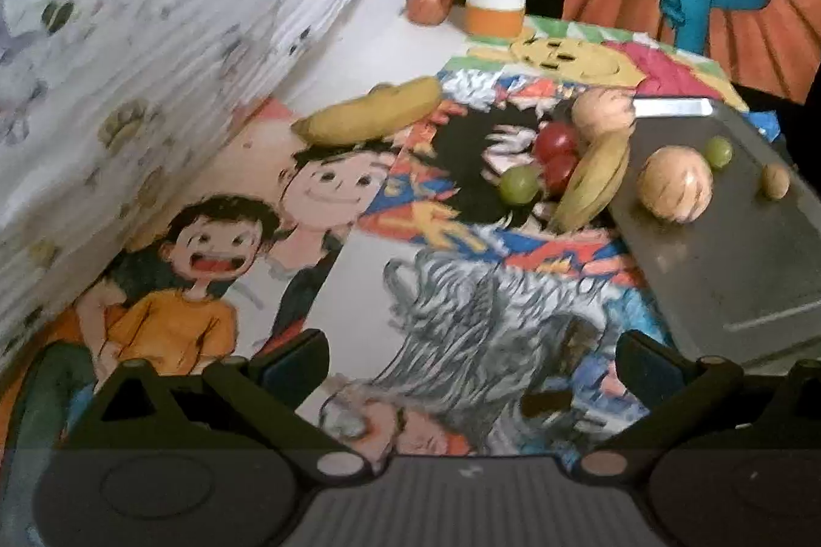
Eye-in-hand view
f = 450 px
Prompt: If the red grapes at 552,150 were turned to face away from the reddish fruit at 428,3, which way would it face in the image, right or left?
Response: right

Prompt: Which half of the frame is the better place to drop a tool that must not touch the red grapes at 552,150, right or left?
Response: left

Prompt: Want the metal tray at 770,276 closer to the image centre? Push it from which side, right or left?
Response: right

